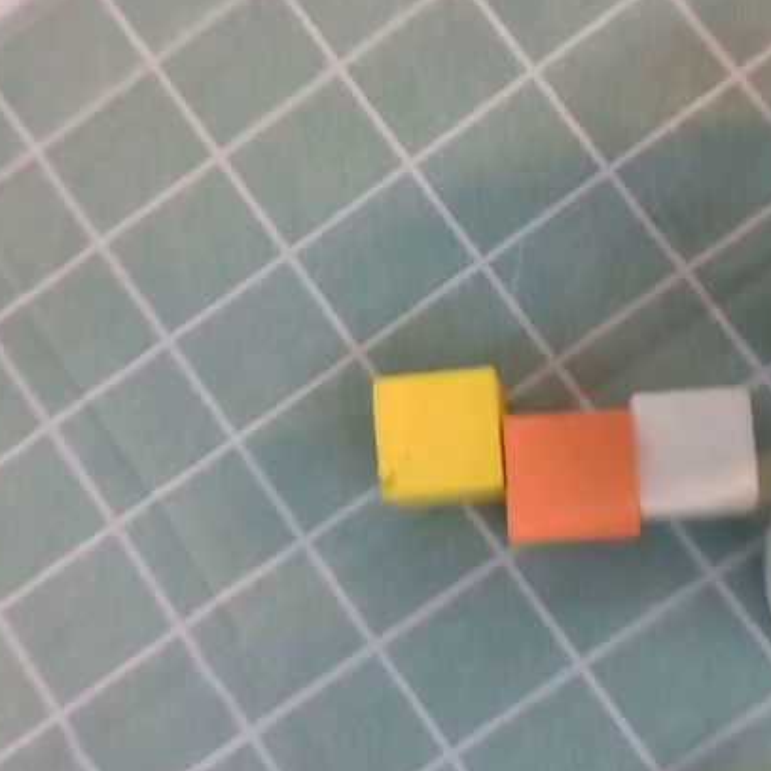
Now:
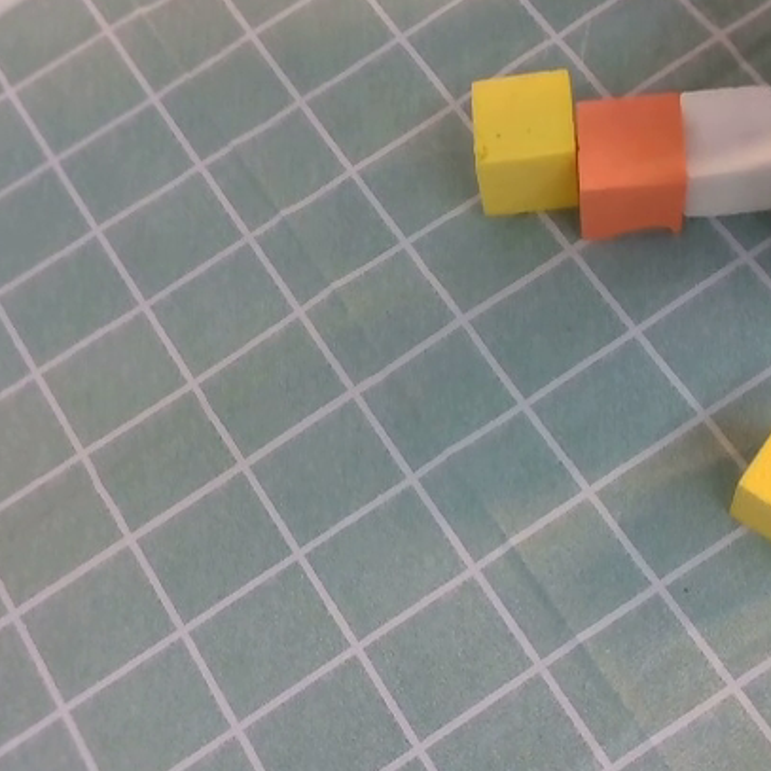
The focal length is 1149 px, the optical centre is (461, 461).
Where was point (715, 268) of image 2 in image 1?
[675, 585]
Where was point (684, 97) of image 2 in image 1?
[638, 404]
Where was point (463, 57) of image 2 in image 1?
[367, 285]
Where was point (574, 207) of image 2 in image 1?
[504, 500]
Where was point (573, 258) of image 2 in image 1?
[506, 567]
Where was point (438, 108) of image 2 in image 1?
[338, 356]
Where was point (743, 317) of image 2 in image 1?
[704, 650]
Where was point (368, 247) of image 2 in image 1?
[259, 543]
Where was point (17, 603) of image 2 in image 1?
out of view
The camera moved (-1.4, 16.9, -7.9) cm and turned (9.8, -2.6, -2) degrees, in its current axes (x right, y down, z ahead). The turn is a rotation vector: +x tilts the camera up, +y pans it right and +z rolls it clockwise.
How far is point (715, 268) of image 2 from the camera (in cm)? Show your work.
Match in image 1: (675, 585)
Lens distortion: small
With the camera's turn undone = (675, 585) rotated by (-9.8, 2.6, 2) degrees = (730, 801)
Disparity in y = 801 − 268 = 533 px
Pixels from centre = 801 − 461 = 340 px
Depth = (focal length × move down − pixels from centre × move ahead) ÷ disparity = (1149 × 16.9 − 340 × (-7.9)) ÷ 533 = (19418.1 − (-2686)) ÷ 533 = 22104.1 ÷ 533 = 41.5 cm
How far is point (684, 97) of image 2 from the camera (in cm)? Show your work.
Match in image 1: (638, 404)
Lens distortion: small
With the camera's turn undone = (638, 404) rotated by (-9.8, 2.6, 2) degrees = (692, 609)
Disparity in y = 609 − 97 = 512 px
Pixels from centre = 609 − 461 = 148 px
Depth = (focal length × move down − pixels from centre × move ahead) ÷ disparity = (1149 × 16.9 − 148 × (-7.9)) ÷ 512 = (19418.1 − (-1169.2)) ÷ 512 = 20587.3 ÷ 512 = 40.2 cm
